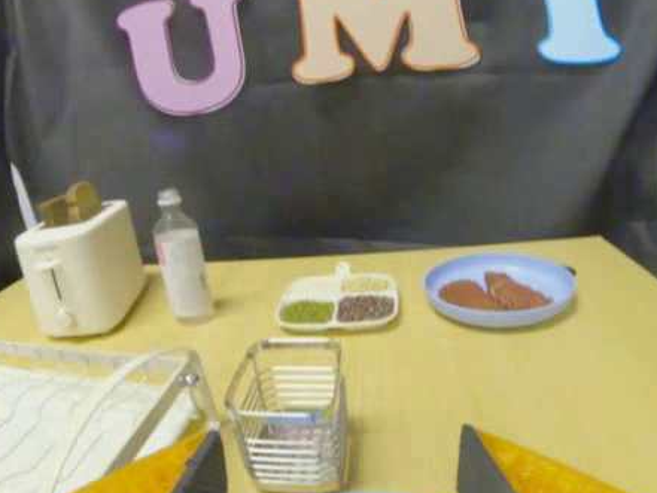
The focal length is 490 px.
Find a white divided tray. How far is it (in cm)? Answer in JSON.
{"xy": [349, 285], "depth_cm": 69.5}
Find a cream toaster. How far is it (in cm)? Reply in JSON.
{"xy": [84, 273], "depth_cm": 58.4}
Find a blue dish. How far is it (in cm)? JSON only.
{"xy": [541, 273], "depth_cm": 65.6}
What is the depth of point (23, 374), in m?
0.485
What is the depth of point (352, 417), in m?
0.437
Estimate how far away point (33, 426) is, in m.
0.394
